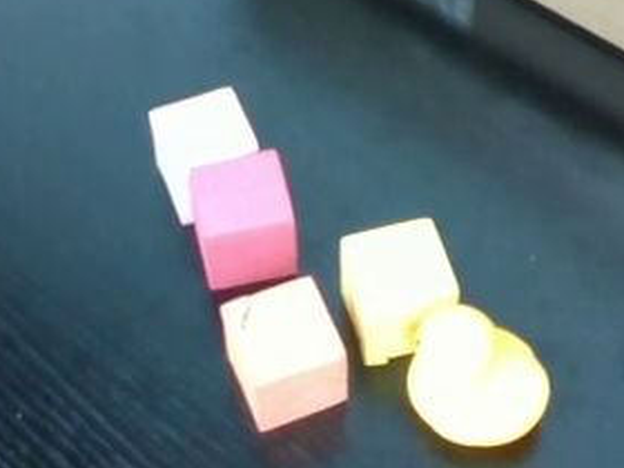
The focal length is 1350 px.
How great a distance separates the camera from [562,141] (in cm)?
57.6

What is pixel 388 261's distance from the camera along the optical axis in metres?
0.50

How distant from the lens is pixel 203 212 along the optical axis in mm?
510

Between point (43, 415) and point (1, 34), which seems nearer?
point (43, 415)

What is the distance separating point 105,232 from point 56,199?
28mm

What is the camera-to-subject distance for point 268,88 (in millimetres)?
595

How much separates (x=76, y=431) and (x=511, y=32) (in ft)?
0.88

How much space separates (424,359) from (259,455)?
6.9 cm

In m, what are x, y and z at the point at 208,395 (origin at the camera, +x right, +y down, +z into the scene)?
(-0.039, 0.060, 0.507)

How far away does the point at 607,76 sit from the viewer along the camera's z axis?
0.60 m

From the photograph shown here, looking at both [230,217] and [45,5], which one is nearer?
[230,217]

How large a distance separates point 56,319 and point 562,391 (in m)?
0.20

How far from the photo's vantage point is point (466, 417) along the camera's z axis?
19.14 inches

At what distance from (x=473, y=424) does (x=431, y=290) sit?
5.0cm

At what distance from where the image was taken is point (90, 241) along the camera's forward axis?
54.9cm

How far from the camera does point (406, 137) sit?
0.58 metres

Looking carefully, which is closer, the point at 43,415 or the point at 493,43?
the point at 43,415

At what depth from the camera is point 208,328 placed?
52.4 cm

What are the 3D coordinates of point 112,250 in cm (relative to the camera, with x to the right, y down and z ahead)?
(-8.1, 0.7, 54.6)

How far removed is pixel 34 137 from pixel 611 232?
0.25m

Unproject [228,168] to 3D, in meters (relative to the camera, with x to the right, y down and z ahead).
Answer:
(-0.032, -0.025, 0.518)
